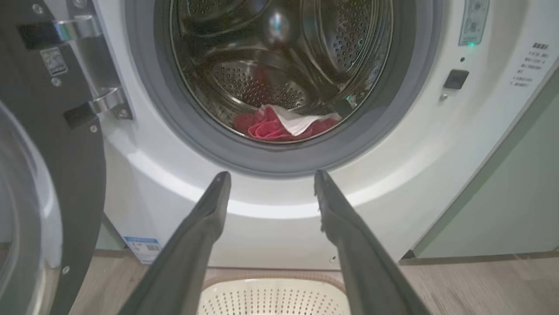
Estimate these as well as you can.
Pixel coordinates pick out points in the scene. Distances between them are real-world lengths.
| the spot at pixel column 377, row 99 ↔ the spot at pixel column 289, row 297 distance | 388 millimeters |
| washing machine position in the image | column 415, row 175 |
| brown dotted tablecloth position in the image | not in this picture |
